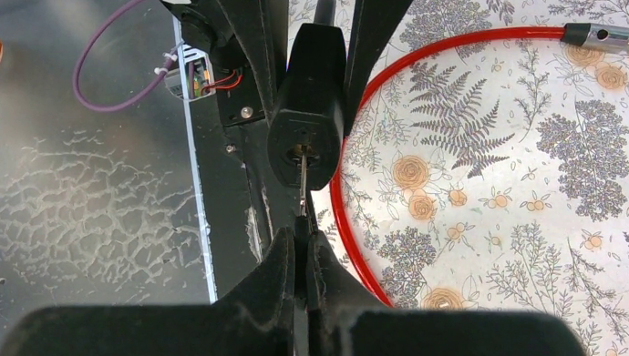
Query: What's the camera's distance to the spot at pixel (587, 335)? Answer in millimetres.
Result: 372
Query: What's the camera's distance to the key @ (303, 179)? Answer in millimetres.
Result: 163
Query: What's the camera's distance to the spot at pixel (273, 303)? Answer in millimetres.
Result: 78
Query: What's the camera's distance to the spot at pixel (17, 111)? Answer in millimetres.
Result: 558
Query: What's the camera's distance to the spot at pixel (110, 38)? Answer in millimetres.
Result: 564
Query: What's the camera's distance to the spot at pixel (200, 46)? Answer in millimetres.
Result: 442
